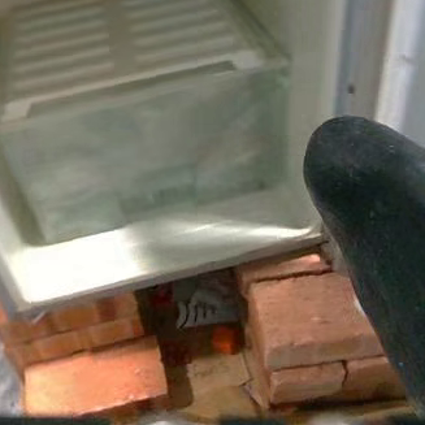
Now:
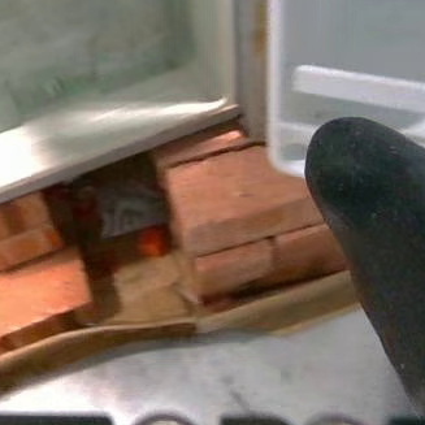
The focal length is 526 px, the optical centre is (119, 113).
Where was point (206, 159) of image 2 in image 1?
[287, 278]
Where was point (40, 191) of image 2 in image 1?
[136, 290]
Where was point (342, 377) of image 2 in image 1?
out of view
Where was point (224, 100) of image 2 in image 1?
[309, 229]
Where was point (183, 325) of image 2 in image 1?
out of view
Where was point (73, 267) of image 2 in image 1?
[153, 355]
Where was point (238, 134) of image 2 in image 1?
[318, 259]
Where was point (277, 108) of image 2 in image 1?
hidden
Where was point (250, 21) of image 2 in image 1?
hidden
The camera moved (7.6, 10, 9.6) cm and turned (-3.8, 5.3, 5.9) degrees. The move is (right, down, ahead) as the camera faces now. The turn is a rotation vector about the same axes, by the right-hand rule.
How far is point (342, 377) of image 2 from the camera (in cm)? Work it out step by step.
Same point in image 1: out of view, so can't triangulate
Depth by eye: about 62.7 cm
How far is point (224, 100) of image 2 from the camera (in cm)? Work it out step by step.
Same point in image 1: (309, 229)
Lens distortion: small
Without the rotation = (309, 229) rotated by (3.8, -5.3, -5.9) degrees = (263, 173)
Parallax in y = 173 - 100 = 73 px
Pixels from centre = 173 - 113 = 60 px
Depth = (focal length * move down - pixels from centre * move ahead) / parallax = (526 * 10 - 60 * 9.6) / 73 = (5260 - 576) / 73 = 4684 / 73 = 64.2 cm
